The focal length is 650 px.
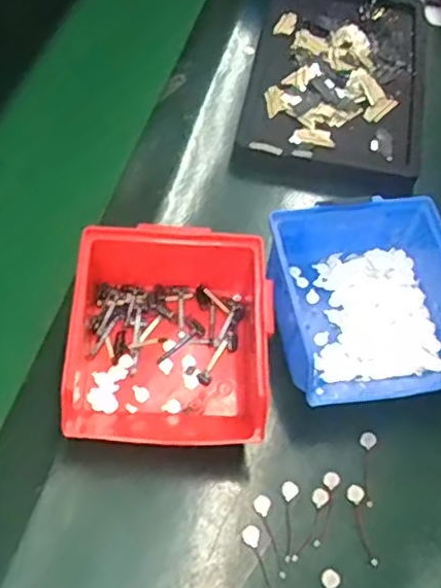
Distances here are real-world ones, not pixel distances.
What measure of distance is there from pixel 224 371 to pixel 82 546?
14.2 cm

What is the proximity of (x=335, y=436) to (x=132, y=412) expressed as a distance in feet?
0.443

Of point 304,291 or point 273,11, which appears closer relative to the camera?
point 304,291

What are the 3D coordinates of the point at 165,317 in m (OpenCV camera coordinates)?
(-0.040, 0.017, 0.467)

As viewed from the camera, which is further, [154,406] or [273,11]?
[273,11]

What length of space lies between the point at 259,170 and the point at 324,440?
0.234 metres

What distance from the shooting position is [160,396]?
0.439 m

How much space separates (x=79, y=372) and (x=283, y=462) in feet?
0.483

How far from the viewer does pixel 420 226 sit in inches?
18.37

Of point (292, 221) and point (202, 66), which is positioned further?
point (202, 66)

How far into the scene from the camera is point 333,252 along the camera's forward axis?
19.56 inches

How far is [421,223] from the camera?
46.5 centimetres

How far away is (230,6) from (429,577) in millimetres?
563

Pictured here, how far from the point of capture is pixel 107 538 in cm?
39.0

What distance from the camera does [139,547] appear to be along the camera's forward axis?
391 millimetres

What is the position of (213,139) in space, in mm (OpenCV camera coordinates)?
(-6, -135, 561)

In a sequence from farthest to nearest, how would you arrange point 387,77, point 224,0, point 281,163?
point 224,0 → point 387,77 → point 281,163

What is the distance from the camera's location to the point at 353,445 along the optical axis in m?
0.432

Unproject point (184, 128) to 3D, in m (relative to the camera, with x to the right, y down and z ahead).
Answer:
(-0.031, -0.147, 0.569)

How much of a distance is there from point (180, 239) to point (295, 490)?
17.8 cm

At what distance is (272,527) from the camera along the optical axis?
403 millimetres

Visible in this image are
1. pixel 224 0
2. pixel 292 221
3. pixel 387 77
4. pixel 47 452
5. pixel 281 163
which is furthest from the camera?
pixel 224 0

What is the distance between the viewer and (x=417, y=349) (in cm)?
46.4
